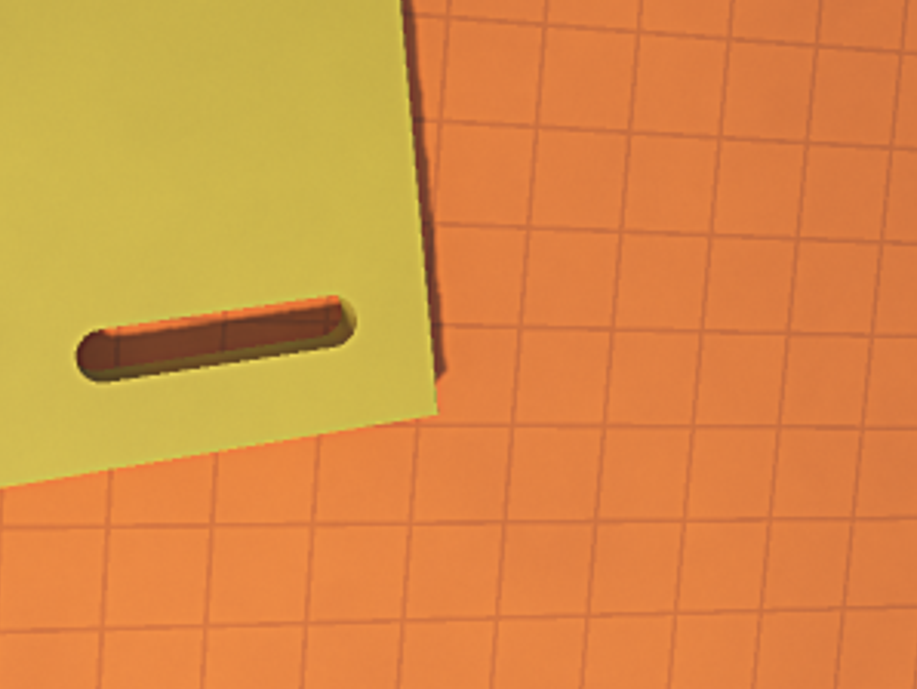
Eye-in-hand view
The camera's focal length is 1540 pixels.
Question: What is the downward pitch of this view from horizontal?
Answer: 68°

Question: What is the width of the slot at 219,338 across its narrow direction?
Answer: 14 millimeters

